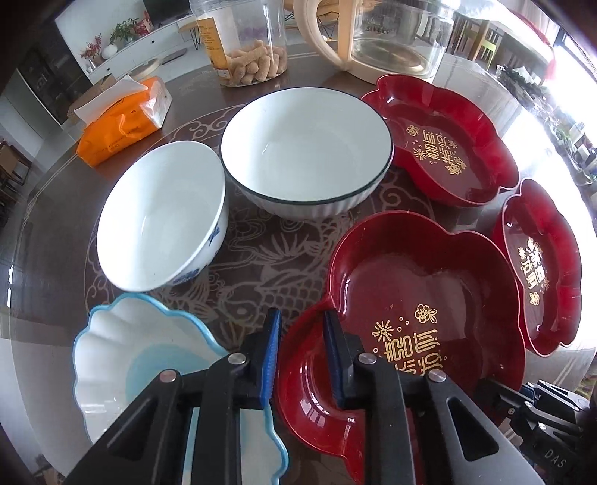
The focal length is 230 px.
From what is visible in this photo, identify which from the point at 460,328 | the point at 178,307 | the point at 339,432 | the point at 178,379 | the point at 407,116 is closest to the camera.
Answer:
the point at 178,379

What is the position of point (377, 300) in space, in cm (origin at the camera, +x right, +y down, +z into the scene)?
(5.0, 3.0, 14.7)

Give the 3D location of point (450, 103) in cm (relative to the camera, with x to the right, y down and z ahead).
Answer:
(17.6, -18.2, 18.4)

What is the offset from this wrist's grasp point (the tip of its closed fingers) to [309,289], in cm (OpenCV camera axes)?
(0.6, -1.2, 3.0)

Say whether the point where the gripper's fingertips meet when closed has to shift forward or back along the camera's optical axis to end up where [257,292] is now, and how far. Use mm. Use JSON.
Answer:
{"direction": "forward", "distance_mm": 31}

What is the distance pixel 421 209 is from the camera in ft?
0.574

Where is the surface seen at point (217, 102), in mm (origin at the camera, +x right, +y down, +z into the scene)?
(-108, -198, 232)

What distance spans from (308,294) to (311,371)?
0.054 meters

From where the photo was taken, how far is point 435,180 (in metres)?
0.181

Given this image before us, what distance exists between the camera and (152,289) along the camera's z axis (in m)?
0.108

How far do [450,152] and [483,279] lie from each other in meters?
0.141

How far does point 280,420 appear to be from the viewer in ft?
0.436

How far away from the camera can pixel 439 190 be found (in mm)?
147

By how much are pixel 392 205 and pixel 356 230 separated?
0.233 feet

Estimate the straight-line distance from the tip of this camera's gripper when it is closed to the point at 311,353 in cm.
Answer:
2.5

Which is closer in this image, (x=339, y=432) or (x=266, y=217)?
(x=339, y=432)

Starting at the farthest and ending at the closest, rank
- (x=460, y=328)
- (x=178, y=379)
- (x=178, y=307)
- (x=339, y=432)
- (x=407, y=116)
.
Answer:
1. (x=407, y=116)
2. (x=178, y=307)
3. (x=460, y=328)
4. (x=339, y=432)
5. (x=178, y=379)

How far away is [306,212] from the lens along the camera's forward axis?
0.123 metres

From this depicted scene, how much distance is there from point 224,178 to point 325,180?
0.226 ft

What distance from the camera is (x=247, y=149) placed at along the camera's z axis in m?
0.145

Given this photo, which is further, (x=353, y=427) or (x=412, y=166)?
(x=412, y=166)

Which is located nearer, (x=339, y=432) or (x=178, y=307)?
(x=339, y=432)

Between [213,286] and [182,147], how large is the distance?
10.8cm

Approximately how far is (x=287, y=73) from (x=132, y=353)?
36.9 cm

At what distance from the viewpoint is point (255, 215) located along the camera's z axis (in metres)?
0.179

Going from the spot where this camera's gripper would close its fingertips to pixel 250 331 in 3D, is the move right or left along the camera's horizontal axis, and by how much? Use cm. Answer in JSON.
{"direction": "left", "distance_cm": 3.6}

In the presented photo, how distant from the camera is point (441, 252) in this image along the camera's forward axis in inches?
5.53
